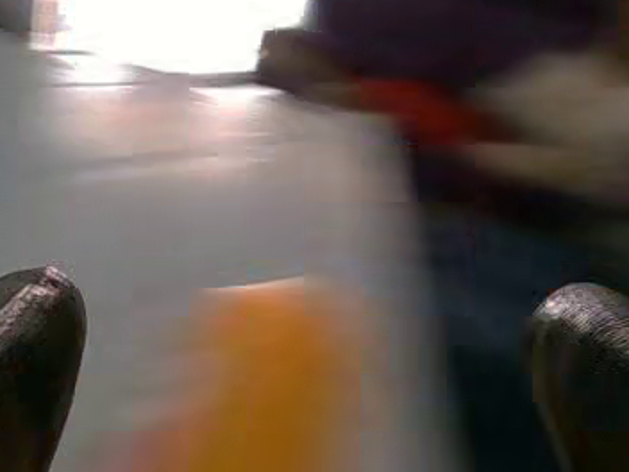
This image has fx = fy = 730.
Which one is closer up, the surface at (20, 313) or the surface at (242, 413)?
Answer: surface at (20, 313)
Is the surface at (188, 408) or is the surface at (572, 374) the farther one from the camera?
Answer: surface at (188, 408)
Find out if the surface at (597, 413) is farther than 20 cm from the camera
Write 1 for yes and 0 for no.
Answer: 0
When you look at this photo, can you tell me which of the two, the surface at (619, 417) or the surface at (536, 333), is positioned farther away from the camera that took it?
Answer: surface at (536, 333)
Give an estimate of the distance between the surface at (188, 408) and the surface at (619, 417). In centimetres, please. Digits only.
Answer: 14.2
